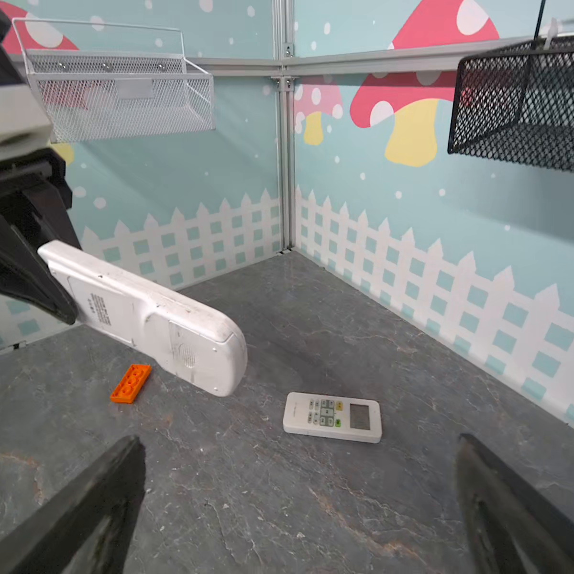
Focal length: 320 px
If a spotlight crossed the photo starting at the right edge, would it light the long white plastic remote control after or before lighting the centre? -> after
If the grey display rolls and bumps the long white plastic remote control, does the long white plastic remote control get pushed right or left as the camera sees it? -> left
If this scene were split into depth-ordered layers for compositing, would the layer for the long white plastic remote control sit below the layer for the grey display? -> no
